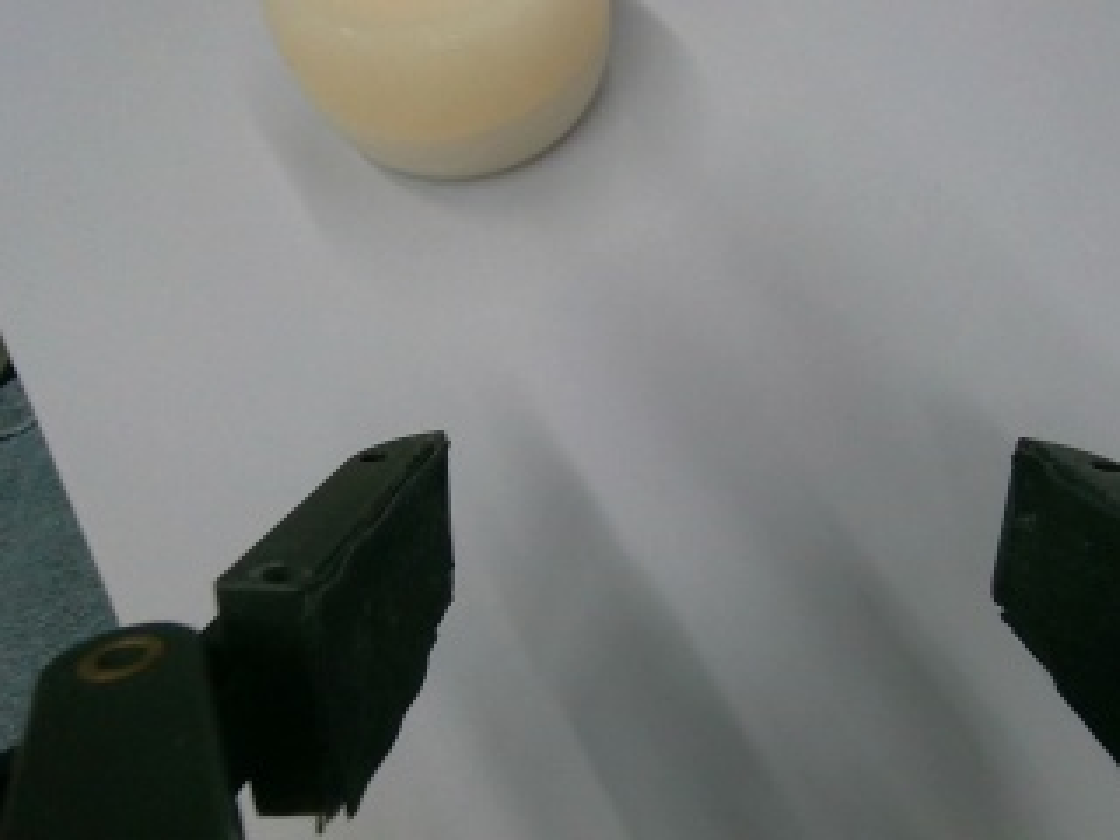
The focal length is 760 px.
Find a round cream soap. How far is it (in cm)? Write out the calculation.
Location: (439, 75)
Endpoints: (302, 89), (596, 89)
Apparent span = 596 - 302 = 294 px
Real span ≈ 5.2 cm
Depth = focal length × real span / apparent span = 760 × 5.2 / 294 = 13.4 cm
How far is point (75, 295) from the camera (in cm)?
14.9
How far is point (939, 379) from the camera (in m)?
0.132
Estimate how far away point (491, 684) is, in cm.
12.0
